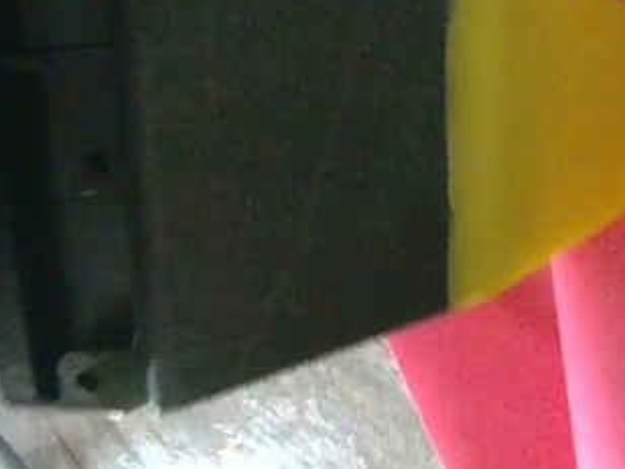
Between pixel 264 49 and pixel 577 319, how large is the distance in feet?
0.220

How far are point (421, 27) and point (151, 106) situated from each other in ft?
0.084

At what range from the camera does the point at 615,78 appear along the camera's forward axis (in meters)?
0.082

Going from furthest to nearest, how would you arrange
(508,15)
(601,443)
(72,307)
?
(601,443) → (72,307) → (508,15)

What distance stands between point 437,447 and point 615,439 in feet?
0.121

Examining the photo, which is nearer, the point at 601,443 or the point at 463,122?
the point at 463,122

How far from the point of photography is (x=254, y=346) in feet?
0.259

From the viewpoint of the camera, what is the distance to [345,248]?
0.250 feet

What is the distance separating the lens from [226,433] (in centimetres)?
19.9

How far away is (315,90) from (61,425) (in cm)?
25.1

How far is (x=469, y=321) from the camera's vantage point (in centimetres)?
13.1

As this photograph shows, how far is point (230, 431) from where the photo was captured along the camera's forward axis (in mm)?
197

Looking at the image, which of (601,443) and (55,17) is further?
(601,443)

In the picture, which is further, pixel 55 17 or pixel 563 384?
pixel 563 384

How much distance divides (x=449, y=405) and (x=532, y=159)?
0.072 m

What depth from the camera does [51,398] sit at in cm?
9.1

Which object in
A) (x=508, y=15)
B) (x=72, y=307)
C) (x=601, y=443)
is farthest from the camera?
(x=601, y=443)

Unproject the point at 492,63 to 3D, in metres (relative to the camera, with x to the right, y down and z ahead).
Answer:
(0.016, -0.015, 0.072)

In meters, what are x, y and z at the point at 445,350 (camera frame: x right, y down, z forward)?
(0.023, 0.020, 0.136)

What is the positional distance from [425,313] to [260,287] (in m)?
0.016

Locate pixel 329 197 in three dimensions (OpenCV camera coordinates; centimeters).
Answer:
(0.2, -0.3, 7.5)

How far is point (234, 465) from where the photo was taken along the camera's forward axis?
0.652 feet

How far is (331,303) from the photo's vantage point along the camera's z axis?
0.078 meters
